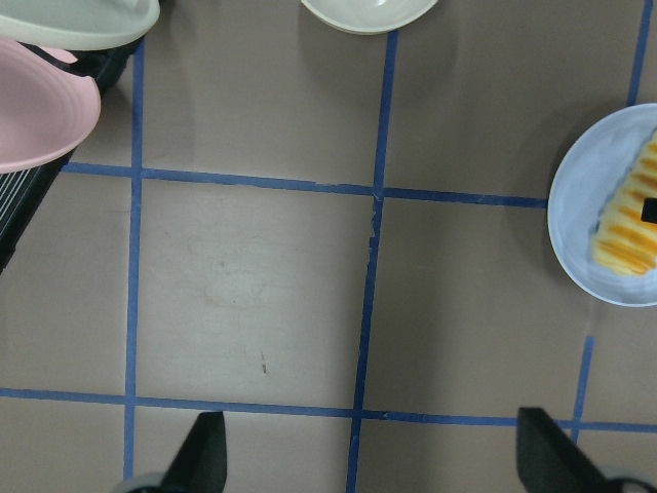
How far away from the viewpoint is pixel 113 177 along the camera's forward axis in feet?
1.540

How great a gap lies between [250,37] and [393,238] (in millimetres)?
240

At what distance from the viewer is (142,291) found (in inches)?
19.18

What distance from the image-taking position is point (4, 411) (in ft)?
1.645

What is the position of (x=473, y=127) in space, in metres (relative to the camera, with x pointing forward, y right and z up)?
(0.473, 0.141, 0.120)

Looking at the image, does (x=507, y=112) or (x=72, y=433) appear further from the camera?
(x=72, y=433)

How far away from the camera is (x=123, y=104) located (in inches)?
18.09

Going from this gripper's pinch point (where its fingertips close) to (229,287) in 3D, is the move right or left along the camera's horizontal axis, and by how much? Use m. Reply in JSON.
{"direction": "left", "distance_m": 0.117}

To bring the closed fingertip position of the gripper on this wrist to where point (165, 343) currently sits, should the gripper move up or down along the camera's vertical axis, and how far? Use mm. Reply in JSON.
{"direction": "down", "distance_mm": 42}

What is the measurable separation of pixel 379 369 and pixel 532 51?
1.162 ft

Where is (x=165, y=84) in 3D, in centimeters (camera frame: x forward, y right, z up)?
(45.8, -15.9, 15.8)

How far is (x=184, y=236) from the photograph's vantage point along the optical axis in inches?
18.91

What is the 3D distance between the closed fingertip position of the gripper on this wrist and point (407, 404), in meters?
0.377

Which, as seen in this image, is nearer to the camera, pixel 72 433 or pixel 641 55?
pixel 641 55

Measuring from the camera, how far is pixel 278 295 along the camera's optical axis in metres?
0.492

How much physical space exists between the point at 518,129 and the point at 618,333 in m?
0.245

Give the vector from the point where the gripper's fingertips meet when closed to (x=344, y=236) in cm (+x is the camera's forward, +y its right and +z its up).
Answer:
(32.5, 0.1, 6.9)

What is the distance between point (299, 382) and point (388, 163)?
0.247m

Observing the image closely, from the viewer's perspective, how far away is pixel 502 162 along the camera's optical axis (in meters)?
0.479

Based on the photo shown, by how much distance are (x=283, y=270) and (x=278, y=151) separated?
12.0 centimetres

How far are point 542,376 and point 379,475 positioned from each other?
208 mm

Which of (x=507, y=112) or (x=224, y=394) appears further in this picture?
(x=224, y=394)

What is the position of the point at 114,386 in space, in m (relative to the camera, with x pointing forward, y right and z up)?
(0.501, -0.228, -0.146)

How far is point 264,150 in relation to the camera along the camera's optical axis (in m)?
0.470

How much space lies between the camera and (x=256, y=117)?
0.465m
